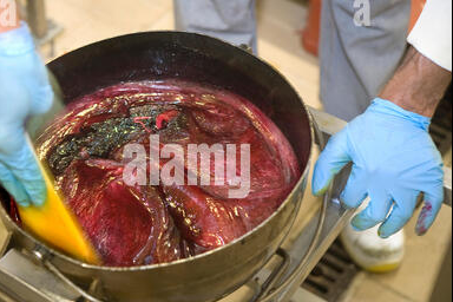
Of the large stainless steel pot and the white shoe, the one farther from the camera is the white shoe.
The image puts the blue nitrile glove located at [0, 105] at a depth of 1.1m.
